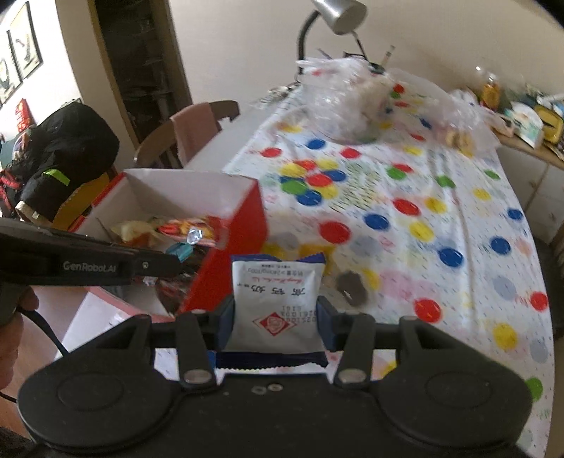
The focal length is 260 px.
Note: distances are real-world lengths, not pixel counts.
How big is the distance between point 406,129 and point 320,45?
20.91 inches

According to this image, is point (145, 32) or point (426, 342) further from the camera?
point (145, 32)

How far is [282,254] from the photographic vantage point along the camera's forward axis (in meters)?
0.389

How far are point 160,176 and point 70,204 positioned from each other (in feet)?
5.069

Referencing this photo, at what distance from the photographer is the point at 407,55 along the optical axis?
0.716 metres

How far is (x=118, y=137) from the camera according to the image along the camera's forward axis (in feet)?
5.808

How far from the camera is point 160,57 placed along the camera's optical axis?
2.189 m

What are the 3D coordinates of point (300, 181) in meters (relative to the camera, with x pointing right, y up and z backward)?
(0.048, 0.111, -0.499)

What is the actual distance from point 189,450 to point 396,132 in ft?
2.398

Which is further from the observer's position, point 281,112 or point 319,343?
point 281,112

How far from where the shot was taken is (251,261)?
153 mm

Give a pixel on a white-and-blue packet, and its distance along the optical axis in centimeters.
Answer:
(276, 299), 13.9 centimeters

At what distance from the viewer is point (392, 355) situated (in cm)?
26.8

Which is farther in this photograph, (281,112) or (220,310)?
(281,112)

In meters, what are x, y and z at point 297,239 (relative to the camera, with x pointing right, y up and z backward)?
(0.033, -0.001, -0.404)

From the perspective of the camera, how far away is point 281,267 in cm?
14.9

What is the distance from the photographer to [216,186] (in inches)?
14.89

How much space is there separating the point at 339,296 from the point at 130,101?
3.371 m
